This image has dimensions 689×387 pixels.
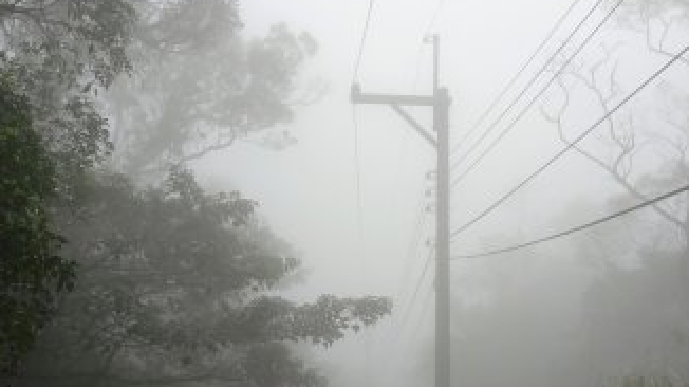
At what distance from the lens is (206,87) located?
2669cm

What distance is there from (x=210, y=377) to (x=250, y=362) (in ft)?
2.99

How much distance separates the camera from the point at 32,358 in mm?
13669

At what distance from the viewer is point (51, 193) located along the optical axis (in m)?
6.38

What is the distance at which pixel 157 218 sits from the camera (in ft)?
47.6

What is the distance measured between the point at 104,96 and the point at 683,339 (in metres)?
20.8

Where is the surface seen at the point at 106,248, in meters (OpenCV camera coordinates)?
(-4.73, 1.11, 14.71)

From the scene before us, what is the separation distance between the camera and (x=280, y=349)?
15117 mm

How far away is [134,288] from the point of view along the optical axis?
14201 millimetres

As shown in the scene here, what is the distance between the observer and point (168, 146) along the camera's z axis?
26.0m

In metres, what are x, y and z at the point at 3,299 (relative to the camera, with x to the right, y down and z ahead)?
(-2.63, 0.82, 5.68)

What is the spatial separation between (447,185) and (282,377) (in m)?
5.10

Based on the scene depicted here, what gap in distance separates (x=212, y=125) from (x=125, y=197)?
42.2 feet

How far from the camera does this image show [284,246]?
1185 inches

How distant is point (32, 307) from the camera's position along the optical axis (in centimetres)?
620

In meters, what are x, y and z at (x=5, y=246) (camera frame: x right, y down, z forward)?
(-2.62, 0.41, 5.72)

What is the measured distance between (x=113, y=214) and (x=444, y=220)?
20.9 ft
